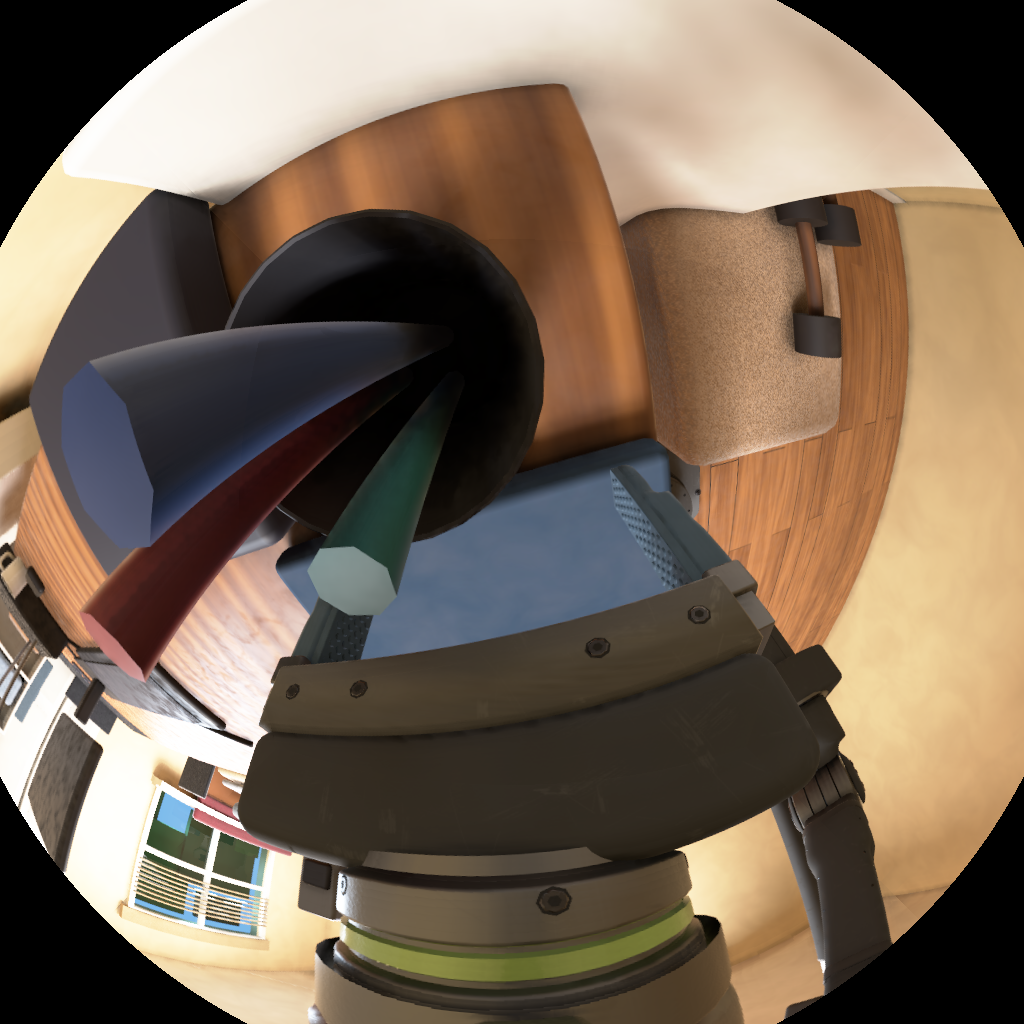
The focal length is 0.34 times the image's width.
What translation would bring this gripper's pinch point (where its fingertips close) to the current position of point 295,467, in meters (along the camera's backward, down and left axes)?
(0.093, -0.013, 0.035)

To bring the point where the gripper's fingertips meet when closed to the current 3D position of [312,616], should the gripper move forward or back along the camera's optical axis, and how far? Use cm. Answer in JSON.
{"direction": "back", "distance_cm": 4.6}

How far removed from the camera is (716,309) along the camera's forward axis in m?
0.479

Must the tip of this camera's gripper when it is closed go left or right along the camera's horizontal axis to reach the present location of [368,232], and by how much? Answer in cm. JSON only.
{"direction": "left", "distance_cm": 2.8}

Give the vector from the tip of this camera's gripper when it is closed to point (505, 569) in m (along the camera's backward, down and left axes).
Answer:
(-0.077, 0.035, -0.005)

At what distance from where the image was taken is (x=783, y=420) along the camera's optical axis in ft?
1.945

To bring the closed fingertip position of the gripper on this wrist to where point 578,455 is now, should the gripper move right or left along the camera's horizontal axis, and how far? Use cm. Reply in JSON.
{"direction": "right", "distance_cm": 5.3}

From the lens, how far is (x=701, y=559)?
3.34 inches

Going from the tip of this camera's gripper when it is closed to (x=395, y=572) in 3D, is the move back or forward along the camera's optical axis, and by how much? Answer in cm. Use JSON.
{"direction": "back", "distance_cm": 11.3}

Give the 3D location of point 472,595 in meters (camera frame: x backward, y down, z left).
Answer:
(-0.242, 0.059, 0.028)

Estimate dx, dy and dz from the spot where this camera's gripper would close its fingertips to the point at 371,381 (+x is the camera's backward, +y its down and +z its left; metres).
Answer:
(0.102, -0.026, 0.015)

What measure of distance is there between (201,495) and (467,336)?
0.629 feet

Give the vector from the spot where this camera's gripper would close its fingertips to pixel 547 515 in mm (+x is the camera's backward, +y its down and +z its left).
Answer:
(-58, -2, -31)

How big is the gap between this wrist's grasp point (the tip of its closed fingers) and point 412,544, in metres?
0.085

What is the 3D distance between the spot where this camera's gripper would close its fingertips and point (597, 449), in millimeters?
107

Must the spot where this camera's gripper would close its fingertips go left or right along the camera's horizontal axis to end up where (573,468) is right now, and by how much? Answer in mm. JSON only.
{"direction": "right", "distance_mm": 46}

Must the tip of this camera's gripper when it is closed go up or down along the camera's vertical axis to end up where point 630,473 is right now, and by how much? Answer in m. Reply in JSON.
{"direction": "up", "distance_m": 0.019}

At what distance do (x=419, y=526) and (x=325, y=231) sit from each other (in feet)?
0.280

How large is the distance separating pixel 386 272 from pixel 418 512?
0.399ft

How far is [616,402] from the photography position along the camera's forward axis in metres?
0.209
